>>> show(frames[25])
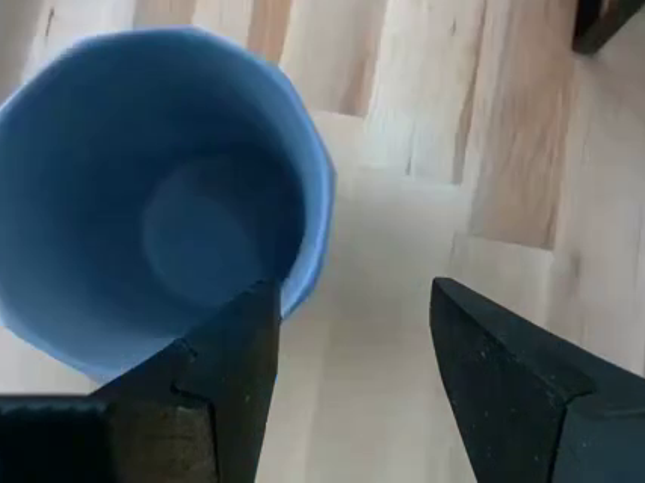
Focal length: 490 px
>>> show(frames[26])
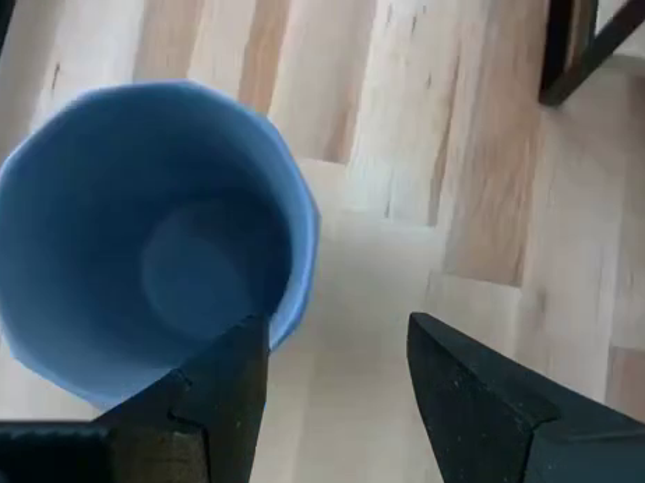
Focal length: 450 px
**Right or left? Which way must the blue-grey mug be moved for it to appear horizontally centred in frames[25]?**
right

